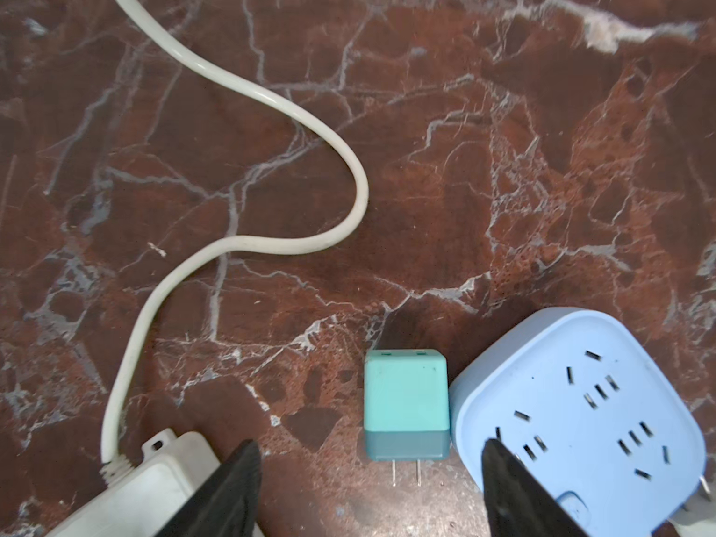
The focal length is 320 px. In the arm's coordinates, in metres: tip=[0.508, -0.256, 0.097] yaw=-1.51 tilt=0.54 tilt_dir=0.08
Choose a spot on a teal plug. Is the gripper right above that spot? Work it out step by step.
Teal plug: at (406, 403)
Where the gripper would land: (370, 403)
Gap right in the image: about 0.017 m
Gap up in the image: about -0.001 m
Image right, in the arm's axes = (cos(yaw), sin(yaw)) = (cos(-1.51), sin(-1.51)) = (0.061, -0.998)
Image up, in the arm's axes = (-sin(yaw), cos(yaw)) = (0.998, 0.061)
Move = gap right * image right + gap up * image up = 0.017 * (0.061, -0.998) + (-0.001) * (0.998, 0.061) = (0.000, -0.017) m
Goal = tip + move = (0.508, -0.256) + (0.000, -0.017) = (0.508, -0.273) m
Distance to move = sqrt(0.000^2 + (-0.017)^2) = 0.017 m
Lined up (within 0.02 m)? 0.017 < 0.02, so yes
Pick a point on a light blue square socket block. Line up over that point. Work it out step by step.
Light blue square socket block: at (576, 412)
Where the gripper would land: (370, 403)
Gap right in the image: about 0.095 m
Gap up in the image: about -0.004 m
Image right, in the arm's axes = (cos(yaw), sin(yaw)) = (cos(-1.51), sin(-1.51)) = (0.061, -0.998)
Image up, in the arm's axes = (-sin(yaw), cos(yaw)) = (0.998, 0.061)
Move = gap right * image right + gap up * image up = 0.095 * (0.061, -0.998) + (-0.004) * (0.998, 0.061) = (0.002, -0.095) m
Goal = tip + move = (0.508, -0.256) + (0.002, -0.095) = (0.510, -0.351) m
Distance to move = sqrt(0.002^2 + (-0.095)^2) = 0.095 m
Lined up already (within 0.02 m)? 0.095 >= 0.02, so no
